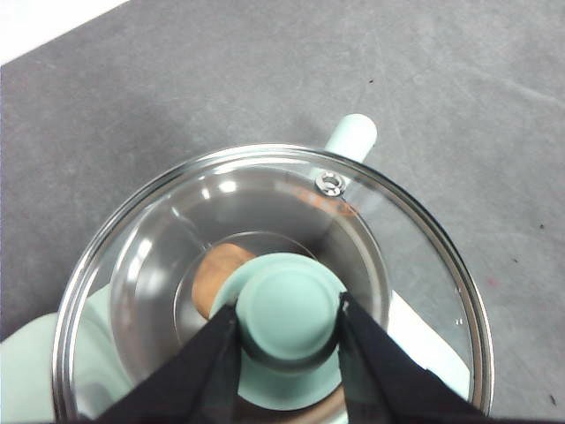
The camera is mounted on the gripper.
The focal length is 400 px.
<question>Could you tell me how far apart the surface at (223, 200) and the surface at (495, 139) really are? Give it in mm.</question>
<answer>Best guess: 387 millimeters.</answer>
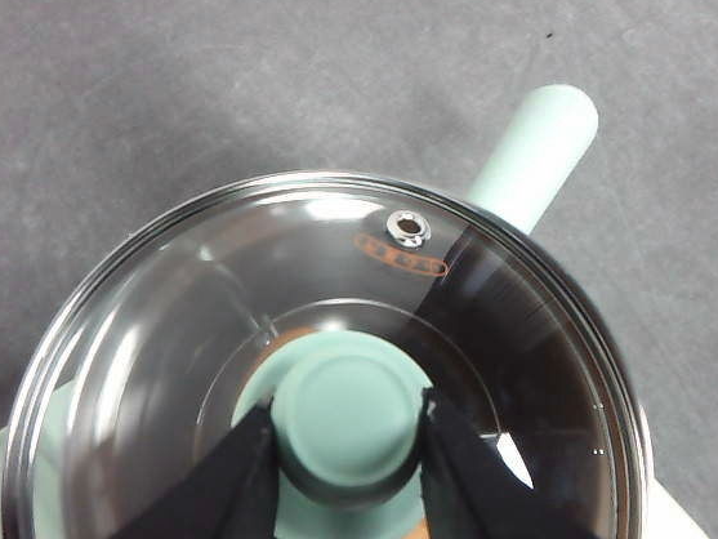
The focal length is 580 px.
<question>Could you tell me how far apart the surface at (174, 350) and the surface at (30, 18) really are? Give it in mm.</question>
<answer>Best guess: 305 millimeters.</answer>
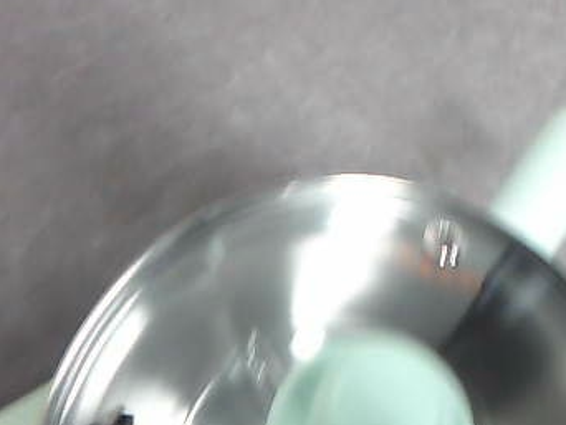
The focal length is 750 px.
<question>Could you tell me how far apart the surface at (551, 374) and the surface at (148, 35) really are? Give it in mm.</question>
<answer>Best guess: 307 millimeters.</answer>
